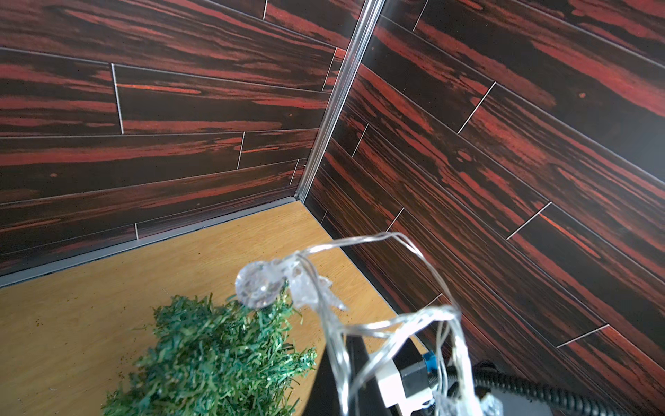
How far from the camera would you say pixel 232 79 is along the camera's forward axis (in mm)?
471

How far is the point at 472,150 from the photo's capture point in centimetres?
52.8

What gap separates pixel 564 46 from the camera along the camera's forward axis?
1.310 ft

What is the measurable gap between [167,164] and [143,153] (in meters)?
0.050

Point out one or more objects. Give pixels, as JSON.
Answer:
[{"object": "string lights", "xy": [378, 324]}]

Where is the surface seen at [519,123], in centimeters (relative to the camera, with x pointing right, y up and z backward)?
(35.6, 16.2, -46.3)

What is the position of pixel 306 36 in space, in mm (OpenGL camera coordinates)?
(-76, 366, -521)

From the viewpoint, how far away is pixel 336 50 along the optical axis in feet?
2.005

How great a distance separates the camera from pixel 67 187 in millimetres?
395

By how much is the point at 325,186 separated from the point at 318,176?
4.7 cm

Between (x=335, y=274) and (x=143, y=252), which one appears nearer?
(x=143, y=252)

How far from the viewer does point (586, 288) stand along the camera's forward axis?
46.0 centimetres

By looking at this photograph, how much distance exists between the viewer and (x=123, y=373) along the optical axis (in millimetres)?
400

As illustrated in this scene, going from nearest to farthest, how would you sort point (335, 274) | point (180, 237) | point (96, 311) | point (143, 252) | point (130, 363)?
1. point (130, 363)
2. point (96, 311)
3. point (143, 252)
4. point (180, 237)
5. point (335, 274)

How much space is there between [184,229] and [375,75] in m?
0.645

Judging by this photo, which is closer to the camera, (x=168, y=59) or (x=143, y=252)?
(x=168, y=59)

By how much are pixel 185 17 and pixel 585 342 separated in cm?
92.6

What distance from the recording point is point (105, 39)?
31.4cm
